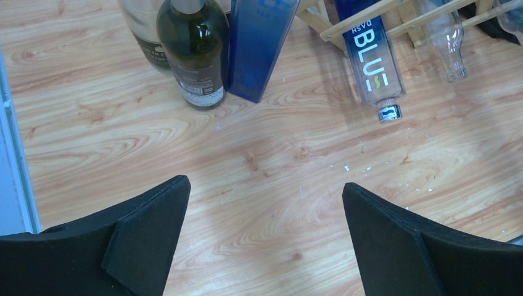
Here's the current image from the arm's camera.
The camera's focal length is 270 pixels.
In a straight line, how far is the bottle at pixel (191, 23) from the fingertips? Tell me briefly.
Measured from the fingertips, the bottle at pixel (191, 23) is 7.1 inches away.

